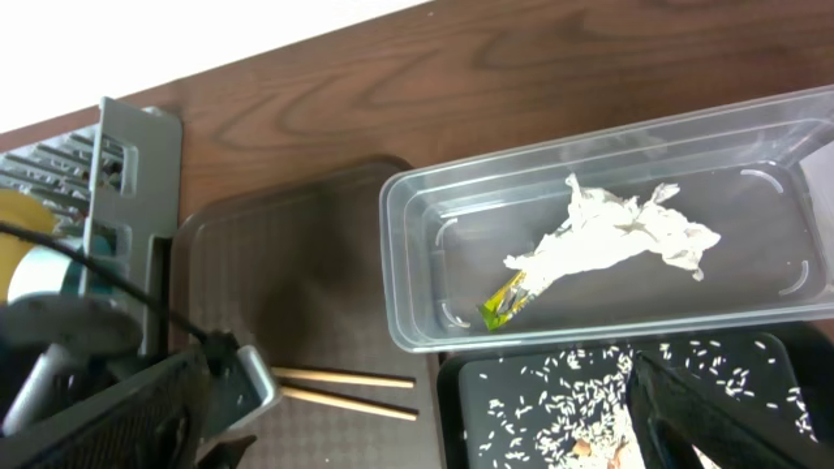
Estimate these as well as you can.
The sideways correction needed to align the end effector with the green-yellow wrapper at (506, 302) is 7 cm to the right.
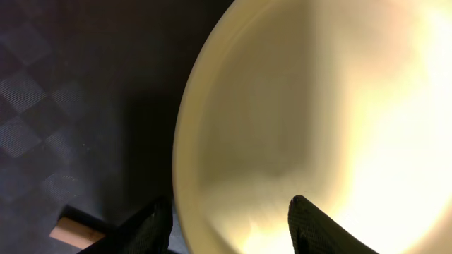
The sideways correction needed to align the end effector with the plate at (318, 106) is 4 cm to the right.
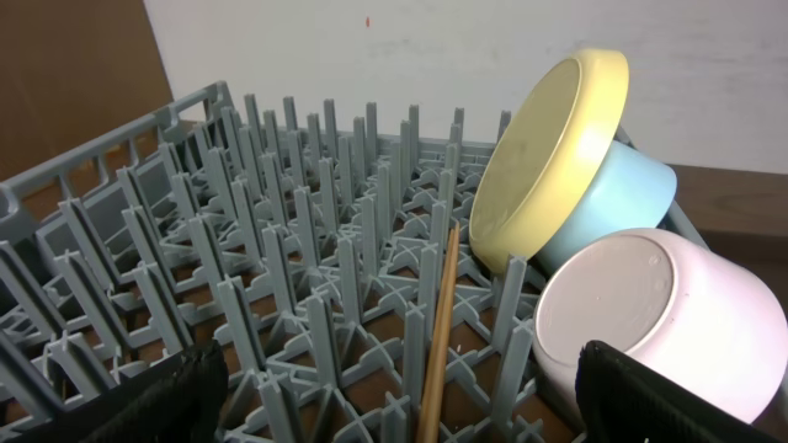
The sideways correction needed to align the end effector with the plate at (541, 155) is 9 cm to the right.
